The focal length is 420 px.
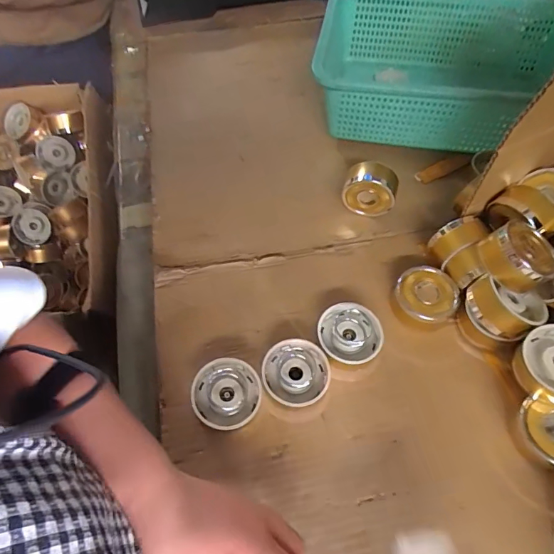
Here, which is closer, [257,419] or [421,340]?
[257,419]

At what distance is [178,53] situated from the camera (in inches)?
31.29

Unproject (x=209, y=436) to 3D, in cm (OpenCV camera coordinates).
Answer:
(-6.6, 15.3, 41.2)

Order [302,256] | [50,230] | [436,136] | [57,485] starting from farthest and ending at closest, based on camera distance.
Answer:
1. [50,230]
2. [436,136]
3. [302,256]
4. [57,485]

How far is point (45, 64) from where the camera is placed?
35.24 inches

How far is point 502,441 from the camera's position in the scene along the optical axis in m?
0.411

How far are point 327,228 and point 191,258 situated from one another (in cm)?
17.7

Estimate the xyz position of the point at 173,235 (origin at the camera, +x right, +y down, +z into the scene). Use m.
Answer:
(-0.132, -0.054, 0.527)

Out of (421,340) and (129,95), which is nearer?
(421,340)

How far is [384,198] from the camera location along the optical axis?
51.5 centimetres

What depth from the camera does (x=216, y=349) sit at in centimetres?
45.7

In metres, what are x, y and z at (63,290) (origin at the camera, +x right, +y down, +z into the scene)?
(-0.402, 0.024, 0.778)

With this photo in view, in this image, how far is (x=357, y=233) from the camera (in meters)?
0.537

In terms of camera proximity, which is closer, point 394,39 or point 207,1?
point 394,39

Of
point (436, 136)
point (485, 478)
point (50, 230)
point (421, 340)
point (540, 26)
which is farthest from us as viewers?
point (50, 230)

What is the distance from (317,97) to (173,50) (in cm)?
32.7

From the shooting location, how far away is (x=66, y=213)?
29.24 inches

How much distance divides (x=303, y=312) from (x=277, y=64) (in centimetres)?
52.1

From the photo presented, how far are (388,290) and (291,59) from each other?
51.8 cm

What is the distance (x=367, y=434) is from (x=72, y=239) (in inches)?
24.89

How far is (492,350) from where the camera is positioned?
45.7cm

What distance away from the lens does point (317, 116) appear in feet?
2.220

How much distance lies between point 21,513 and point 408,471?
32.3 cm
